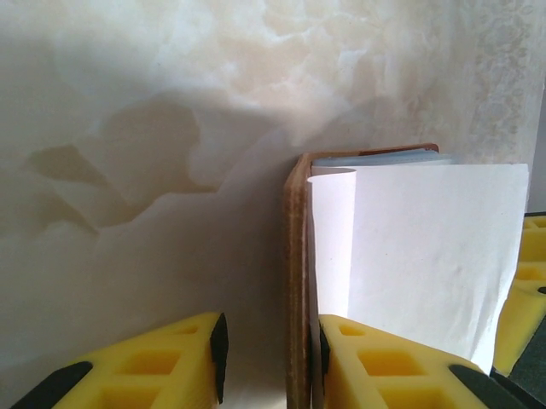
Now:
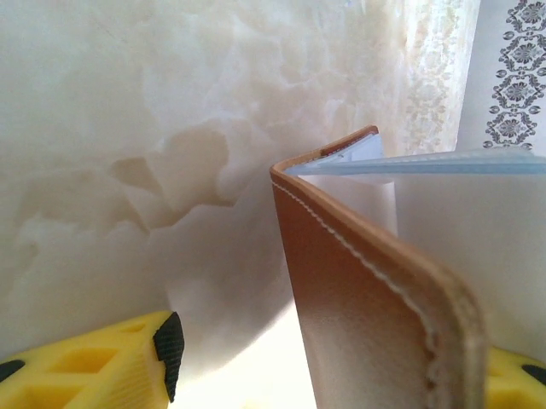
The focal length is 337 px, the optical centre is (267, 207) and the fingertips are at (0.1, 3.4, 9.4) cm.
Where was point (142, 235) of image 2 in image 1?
[88, 236]
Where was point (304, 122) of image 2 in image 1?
[308, 82]
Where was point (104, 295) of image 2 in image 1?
[46, 309]
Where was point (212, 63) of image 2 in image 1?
[156, 19]
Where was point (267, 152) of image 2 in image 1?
[257, 124]
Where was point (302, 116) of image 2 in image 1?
[304, 75]
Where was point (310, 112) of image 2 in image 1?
[317, 70]
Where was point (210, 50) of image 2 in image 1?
[151, 3]
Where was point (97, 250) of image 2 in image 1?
[26, 259]
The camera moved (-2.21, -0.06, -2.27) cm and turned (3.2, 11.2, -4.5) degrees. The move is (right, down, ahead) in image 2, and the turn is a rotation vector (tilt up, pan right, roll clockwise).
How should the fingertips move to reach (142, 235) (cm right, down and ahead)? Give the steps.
In image 1: (88, 236)
Lens distortion: small
Corrected for the turn = (88, 236) rotated by (-3.2, -11.2, 4.5) degrees = (-12, 241)
Disparity in x = -12 − 142 = -154 px
Pixels from centre = -12 − 267 = -279 px
Depth = (focal length × move right − pixels from centre × move ahead) / disparity = (337 × (-2.21) − (-279) × (-2.27)) / (-154) = (-744.77 − 633.33) / (-154) = -1378.1 / (-154) = 8.9 cm
Right of the camera = (x − centre x) × depth / focal length = (142 − 267) × 8.9 / 337 = -3.3 cm
Down from the camera = (y − centre y) × depth / focal length = (235 − 207) × 8.9 / 337 = 0.7 cm
From the fingertips = (right, down, depth) − fingertips = (-3.3, 0.7, 8.9) − (0.1, 3.4, 9.4) = (-3.4, -2.7, -0.5) cm
Is that point where the fingertips would close? no
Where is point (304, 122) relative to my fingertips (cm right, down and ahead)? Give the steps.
In image 1: (308, 82)
Lens distortion: small
Corrected for the turn = (308, 82) rotated by (-3.2, -11.2, 4.5) degrees = (250, 105)
Disparity in x = 250 − 304 = -54 px
Pixels from centre = 250 − 267 = -17 px
Depth = (focal length × move right − pixels from centre × move ahead) / disparity = (337 × (-2.21) − (-17) × (-2.27)) / (-54) = (-744.77 − 38.59) / (-54) = -783.36 / (-54) = 14.5 cm
Right of the camera = (x − centre x) × depth / focal length = (304 − 267) × 14.5 / 337 = 1.6 cm
Down from the camera = (y − centre y) × depth / focal length = (122 − 207) × 14.5 / 337 = -3.7 cm
From the fingertips = (right, down, depth) − fingertips = (1.6, -3.7, 14.5) − (0.1, 3.4, 9.4) = (1.5, -7.1, 5.1) cm
Is that point where the fingertips would close? no
